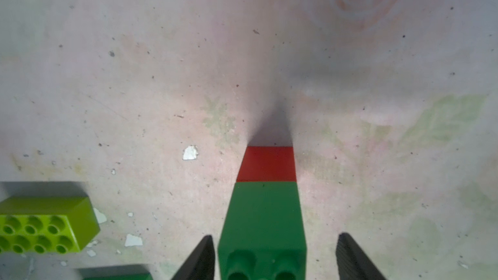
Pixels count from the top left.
Rotating the picture 90 degrees counterclockwise, which would sit farther right, the red brick at (267, 164) or the green brick at (262, 219)?
the green brick
If the red brick at (267, 164) and the green brick at (262, 219) were towed in a line straight toward the camera, would the green brick at (262, 219) be in front?
yes
Judging sizes from this photo as if everything were the same distance away, would you underestimate or overestimate the size of the red brick at (267, 164) relative to the green brick at (262, 219)?
underestimate
